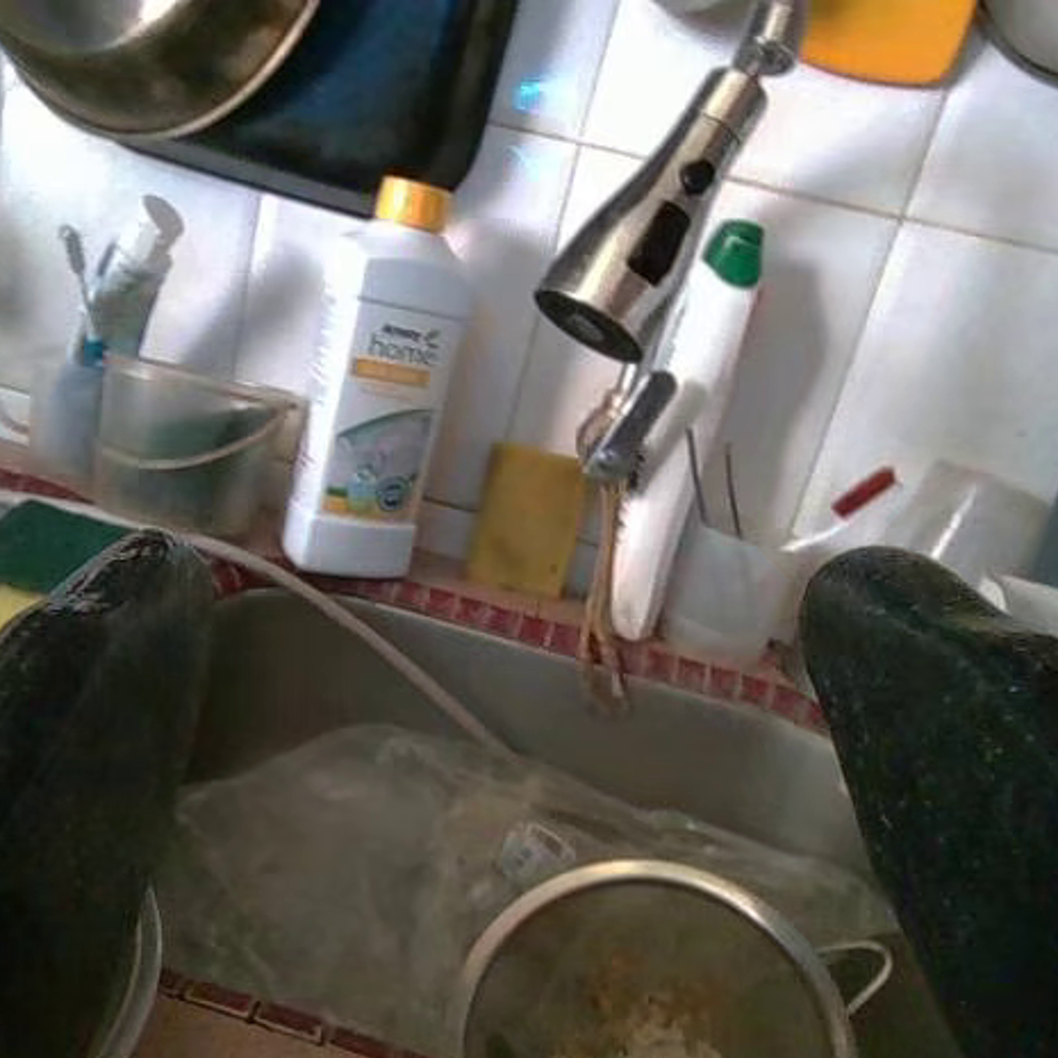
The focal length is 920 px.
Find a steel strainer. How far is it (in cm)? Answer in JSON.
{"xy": [658, 999], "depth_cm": 45.3}
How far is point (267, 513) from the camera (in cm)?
56.0
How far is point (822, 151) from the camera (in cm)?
53.4
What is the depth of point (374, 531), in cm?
53.9
